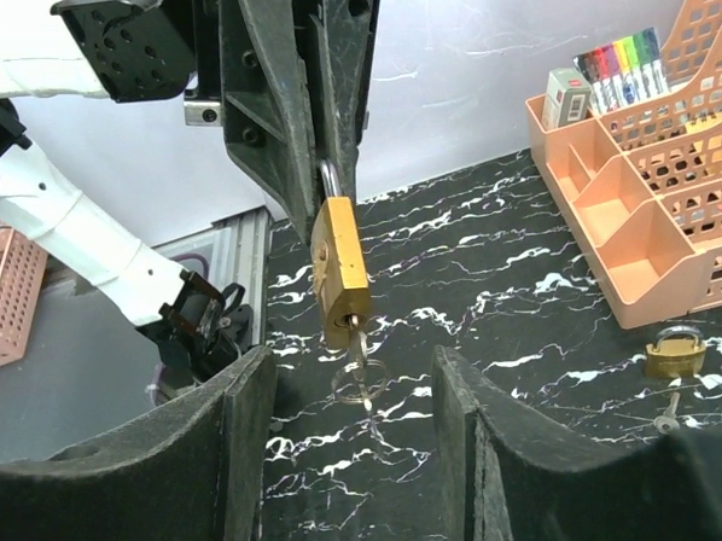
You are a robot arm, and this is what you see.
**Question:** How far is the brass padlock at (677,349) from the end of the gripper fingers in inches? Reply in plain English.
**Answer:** roughly 16.3 inches

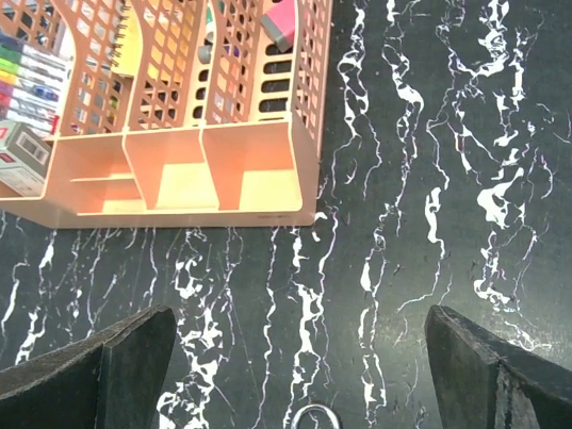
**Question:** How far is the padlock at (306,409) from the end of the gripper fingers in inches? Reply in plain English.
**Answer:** roughly 10.9 inches

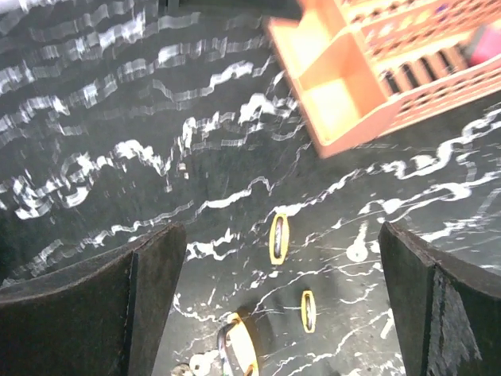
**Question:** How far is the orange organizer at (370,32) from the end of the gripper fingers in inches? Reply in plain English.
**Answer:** roughly 10.4 inches

